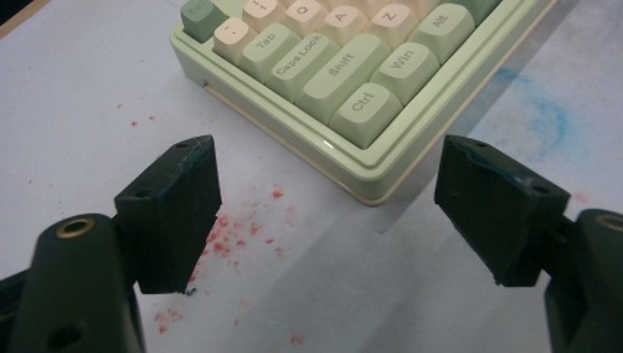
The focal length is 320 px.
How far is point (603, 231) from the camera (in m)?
0.066
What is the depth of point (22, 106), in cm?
23.1
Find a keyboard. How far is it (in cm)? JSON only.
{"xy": [353, 75], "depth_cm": 12.2}
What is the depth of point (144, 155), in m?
0.175
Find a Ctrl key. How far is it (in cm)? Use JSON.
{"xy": [365, 115], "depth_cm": 11.2}
